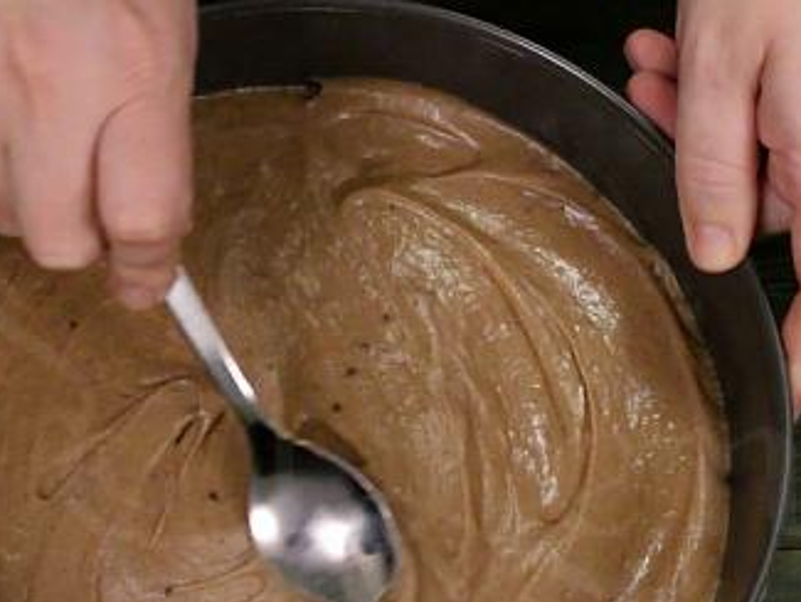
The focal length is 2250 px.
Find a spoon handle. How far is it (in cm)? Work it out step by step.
Location: (213, 349)
Endpoints: (176, 270), (255, 423)
Size in pixels = sqrt((255 - 176)**2 + (423 - 270)**2) = 172 px
Real size ~ 4.7 cm
Depth = focal length * real size / size in pixels = 2250 * 4.7 / 172 = 61.5 cm
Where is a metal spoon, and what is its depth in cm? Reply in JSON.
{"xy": [299, 489], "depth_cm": 64.3}
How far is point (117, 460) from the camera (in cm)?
64.9
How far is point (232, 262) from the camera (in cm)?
67.4
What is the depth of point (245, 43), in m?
0.667
